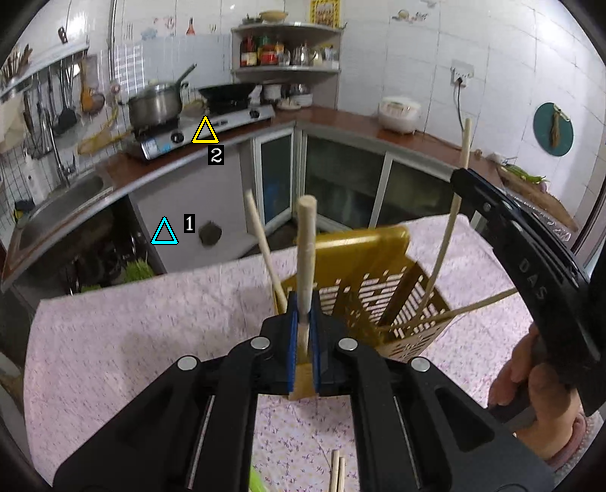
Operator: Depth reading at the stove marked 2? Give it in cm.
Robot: 81.0 centimeters, roughly.
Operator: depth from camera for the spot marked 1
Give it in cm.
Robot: It's roughly 83.8 centimeters from the lens.
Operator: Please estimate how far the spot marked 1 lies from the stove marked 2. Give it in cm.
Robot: Somewhere around 44.4 centimeters.
